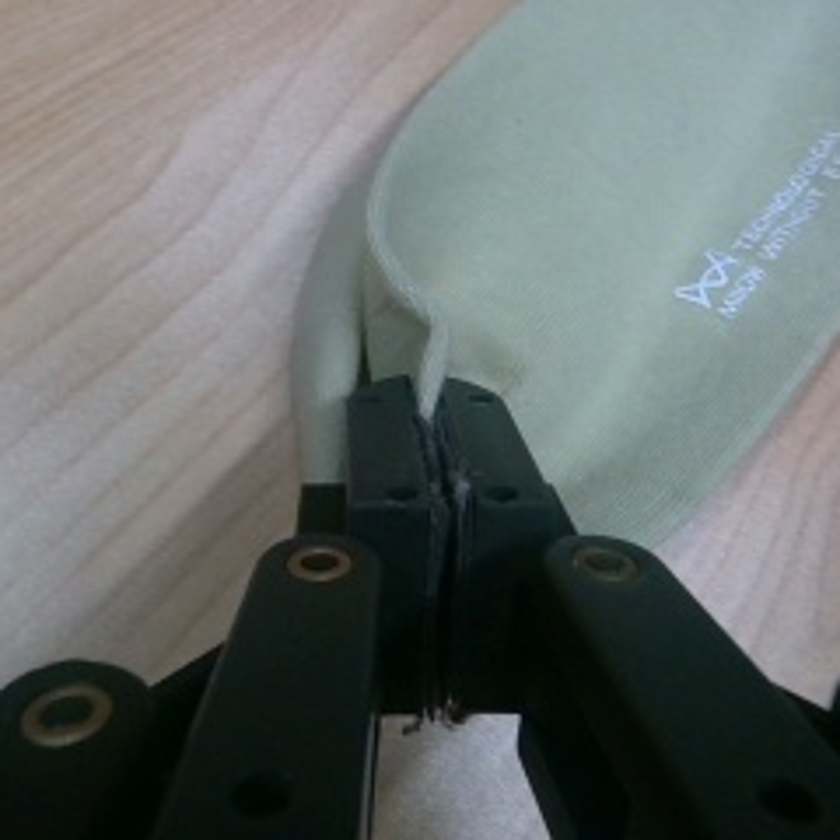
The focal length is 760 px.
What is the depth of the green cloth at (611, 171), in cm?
12.3
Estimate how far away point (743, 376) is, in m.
0.11
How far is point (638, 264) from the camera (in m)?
0.12
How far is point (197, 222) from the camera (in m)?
0.12
